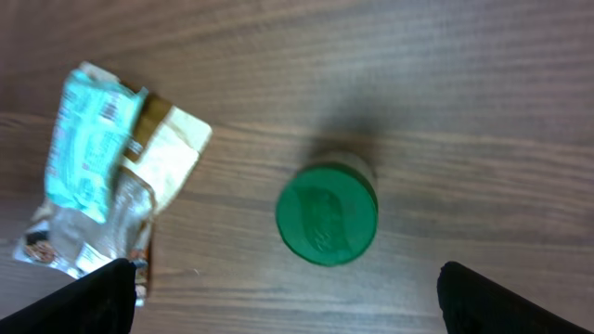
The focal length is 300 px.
the green lid width, estimated	63 mm
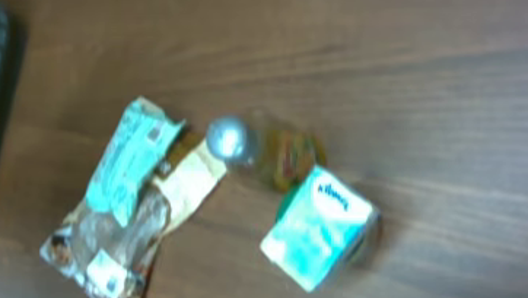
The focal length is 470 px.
the teal carton width, estimated	75 mm
